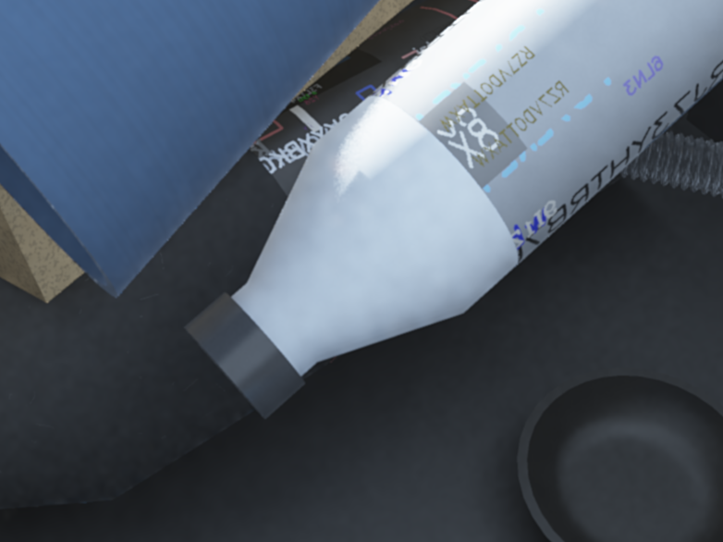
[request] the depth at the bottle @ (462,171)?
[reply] 0.298 meters
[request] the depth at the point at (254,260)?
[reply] 0.358 meters
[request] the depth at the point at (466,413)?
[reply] 0.424 meters
